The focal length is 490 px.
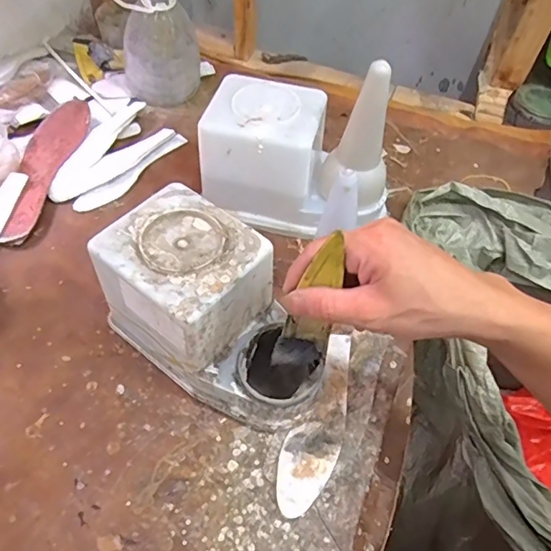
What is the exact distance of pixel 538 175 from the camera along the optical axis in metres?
0.621

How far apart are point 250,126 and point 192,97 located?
0.843ft

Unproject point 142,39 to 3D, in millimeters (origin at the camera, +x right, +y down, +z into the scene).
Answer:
(-160, -284, 606)

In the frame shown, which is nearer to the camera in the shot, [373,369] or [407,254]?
[407,254]

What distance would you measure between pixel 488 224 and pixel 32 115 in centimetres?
57.0

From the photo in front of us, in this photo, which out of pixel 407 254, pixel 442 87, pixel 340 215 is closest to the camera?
pixel 407 254

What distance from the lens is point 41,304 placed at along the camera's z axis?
472 millimetres

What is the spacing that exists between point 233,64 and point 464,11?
55.1 cm

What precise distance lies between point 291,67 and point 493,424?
563 millimetres

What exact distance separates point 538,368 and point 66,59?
714mm

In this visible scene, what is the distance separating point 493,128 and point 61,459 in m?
0.645

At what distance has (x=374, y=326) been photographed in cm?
29.6

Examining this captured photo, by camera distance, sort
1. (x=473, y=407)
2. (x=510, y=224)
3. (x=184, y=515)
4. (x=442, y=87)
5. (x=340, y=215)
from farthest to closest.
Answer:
(x=442, y=87)
(x=510, y=224)
(x=473, y=407)
(x=340, y=215)
(x=184, y=515)

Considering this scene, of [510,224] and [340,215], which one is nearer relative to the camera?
[340,215]

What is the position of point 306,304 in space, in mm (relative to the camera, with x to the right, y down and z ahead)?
(20, 19, 315)

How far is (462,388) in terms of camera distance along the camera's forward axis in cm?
48.9

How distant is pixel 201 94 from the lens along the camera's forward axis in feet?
2.266

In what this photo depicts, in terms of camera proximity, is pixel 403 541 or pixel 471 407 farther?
pixel 403 541

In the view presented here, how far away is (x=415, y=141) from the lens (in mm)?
657

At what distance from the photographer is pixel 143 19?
59.7cm

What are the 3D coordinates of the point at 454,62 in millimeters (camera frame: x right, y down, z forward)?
(382, -452, 1065)

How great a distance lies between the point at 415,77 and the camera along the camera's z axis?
112.4 cm

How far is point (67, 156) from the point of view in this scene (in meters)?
0.574
